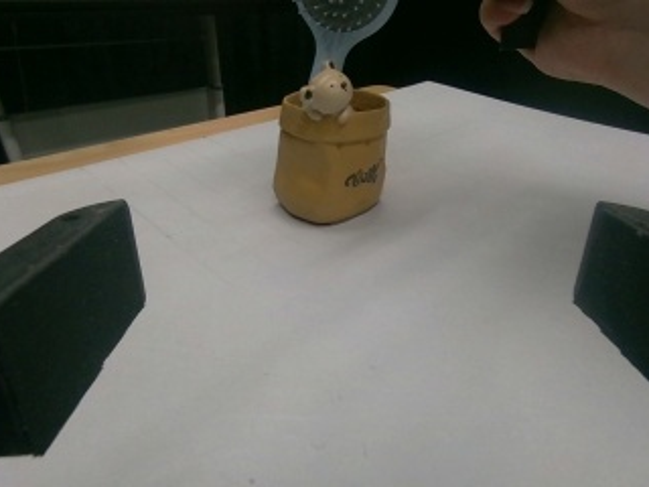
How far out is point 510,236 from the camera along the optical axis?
1.021 ft

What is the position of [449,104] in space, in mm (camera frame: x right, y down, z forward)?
(174, -194, 606)

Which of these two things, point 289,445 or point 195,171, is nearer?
point 289,445

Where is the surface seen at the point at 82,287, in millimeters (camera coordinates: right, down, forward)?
(-39, 7, 71)

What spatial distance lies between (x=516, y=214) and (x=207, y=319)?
9.68 inches

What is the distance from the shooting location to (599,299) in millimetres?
83

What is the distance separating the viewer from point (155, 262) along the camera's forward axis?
0.269 m

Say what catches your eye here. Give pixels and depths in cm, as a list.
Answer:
- holder (331,161): 28.7 cm

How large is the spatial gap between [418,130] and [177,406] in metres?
0.414

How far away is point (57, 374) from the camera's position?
2.54 inches

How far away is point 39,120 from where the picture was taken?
57.91 inches

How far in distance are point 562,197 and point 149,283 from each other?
33.1cm

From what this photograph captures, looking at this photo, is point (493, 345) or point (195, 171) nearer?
point (493, 345)

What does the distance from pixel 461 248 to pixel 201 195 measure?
0.200 metres

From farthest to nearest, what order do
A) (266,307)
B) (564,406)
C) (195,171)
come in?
(195,171) → (266,307) → (564,406)

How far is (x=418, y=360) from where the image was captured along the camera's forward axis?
8.23 inches

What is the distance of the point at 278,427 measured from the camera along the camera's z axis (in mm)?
176

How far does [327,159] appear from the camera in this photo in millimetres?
286
